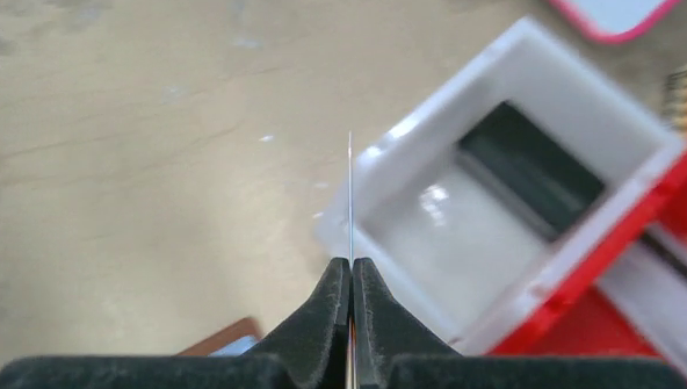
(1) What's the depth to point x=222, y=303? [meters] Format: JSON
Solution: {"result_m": 0.327}
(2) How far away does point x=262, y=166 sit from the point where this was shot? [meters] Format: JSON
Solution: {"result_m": 0.362}
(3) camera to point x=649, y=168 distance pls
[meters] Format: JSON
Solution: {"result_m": 0.266}
